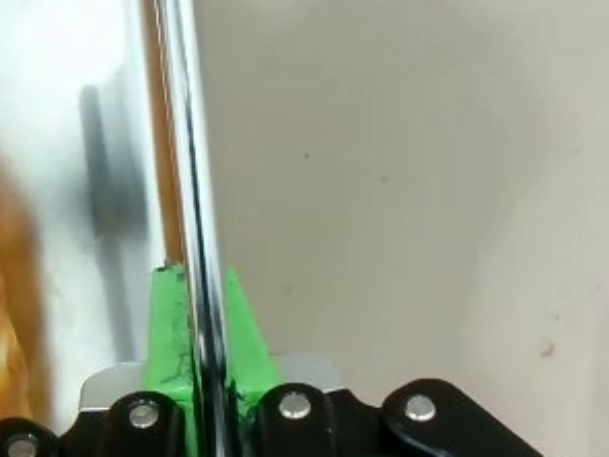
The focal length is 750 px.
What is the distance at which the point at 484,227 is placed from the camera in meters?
0.173

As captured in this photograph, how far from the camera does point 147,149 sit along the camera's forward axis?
0.156m

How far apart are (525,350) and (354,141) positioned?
73 millimetres

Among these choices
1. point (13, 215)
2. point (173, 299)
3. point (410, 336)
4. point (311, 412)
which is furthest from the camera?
point (410, 336)

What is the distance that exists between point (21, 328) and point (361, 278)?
81 millimetres

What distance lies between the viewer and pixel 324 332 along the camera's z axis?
0.583ft

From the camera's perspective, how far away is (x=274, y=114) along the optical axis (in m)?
0.159

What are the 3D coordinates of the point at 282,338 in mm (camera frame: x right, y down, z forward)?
(-5, 26, 177)

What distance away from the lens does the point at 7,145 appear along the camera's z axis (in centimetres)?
15.1

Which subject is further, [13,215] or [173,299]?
[13,215]

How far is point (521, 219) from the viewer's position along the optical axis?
173 mm

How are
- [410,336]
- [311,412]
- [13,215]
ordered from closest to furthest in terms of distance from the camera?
[311,412], [13,215], [410,336]

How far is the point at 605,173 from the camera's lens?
0.172 metres

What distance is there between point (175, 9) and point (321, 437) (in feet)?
0.235

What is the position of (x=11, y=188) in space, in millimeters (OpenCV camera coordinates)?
(-64, -8, 154)

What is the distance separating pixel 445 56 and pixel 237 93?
1.81 inches

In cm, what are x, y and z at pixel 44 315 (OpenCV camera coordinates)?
(-6.0, 2.1, 16.7)

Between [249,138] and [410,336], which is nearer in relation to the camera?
[249,138]

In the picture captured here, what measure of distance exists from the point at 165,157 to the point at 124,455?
2.99 inches

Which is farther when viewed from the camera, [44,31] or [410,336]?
[410,336]

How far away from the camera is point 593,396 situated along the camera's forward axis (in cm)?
19.4

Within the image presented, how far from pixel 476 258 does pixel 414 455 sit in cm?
8.3

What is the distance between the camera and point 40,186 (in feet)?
0.509
